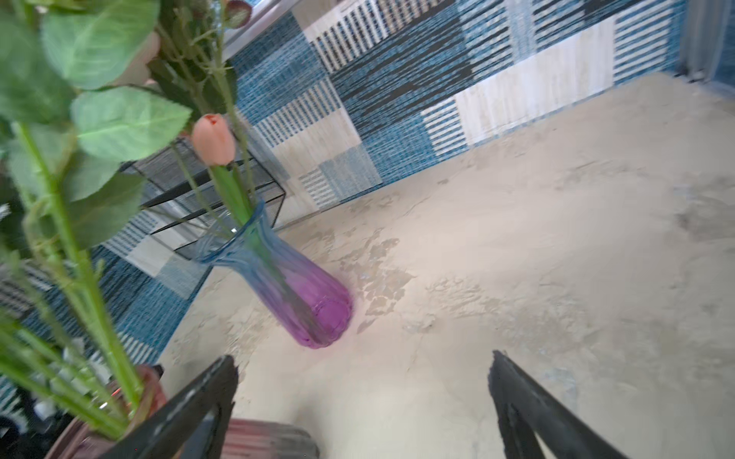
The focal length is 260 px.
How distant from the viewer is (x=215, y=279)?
75.7cm

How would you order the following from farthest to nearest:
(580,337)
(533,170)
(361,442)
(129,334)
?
(129,334) > (533,170) > (361,442) > (580,337)

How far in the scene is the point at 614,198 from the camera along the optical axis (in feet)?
1.071

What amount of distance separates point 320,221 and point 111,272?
0.537 meters

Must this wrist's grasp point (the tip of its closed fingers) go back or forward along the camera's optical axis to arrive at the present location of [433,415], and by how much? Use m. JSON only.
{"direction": "forward", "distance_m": 0.177}

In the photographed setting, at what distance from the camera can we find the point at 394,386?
0.310 metres

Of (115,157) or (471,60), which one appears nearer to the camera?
(115,157)

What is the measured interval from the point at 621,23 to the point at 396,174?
0.441 meters

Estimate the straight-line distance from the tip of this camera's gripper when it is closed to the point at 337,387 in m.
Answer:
0.295

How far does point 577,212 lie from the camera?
0.339m

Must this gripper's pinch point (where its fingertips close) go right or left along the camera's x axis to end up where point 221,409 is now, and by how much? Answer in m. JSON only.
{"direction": "left", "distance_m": 0.046}

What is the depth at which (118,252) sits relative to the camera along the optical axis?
2.210 ft

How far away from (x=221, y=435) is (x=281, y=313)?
275mm

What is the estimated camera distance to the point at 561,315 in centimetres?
27.3

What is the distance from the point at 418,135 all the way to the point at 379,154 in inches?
3.86

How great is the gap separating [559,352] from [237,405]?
0.449 meters

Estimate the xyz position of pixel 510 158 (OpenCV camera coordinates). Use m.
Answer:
(0.266, -0.114, 0.465)

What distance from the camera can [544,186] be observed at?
0.390 metres

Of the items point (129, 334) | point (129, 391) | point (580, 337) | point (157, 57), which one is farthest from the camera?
point (129, 334)

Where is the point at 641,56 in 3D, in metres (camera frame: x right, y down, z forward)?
(0.471, -0.270, 0.436)

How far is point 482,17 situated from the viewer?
1.421ft

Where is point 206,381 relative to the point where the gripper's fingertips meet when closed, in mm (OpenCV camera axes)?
(-47, -6, -16)

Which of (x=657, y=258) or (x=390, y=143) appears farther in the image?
(x=390, y=143)

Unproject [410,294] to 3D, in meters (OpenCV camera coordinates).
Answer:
(0.071, 0.095, 0.383)

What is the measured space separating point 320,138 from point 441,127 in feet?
0.897

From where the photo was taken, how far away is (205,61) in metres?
0.225

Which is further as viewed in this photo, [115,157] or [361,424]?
[361,424]
